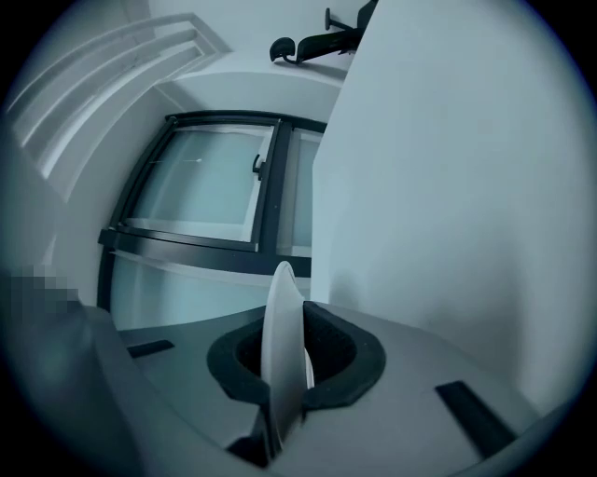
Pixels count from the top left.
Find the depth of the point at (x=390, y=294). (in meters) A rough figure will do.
0.10 meters
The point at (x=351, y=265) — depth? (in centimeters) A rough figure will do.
17 centimeters
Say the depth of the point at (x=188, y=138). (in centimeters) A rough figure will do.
65 centimeters
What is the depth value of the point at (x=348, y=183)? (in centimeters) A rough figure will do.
20 centimeters
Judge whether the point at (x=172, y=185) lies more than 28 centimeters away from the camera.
yes
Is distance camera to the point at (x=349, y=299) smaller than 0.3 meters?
yes
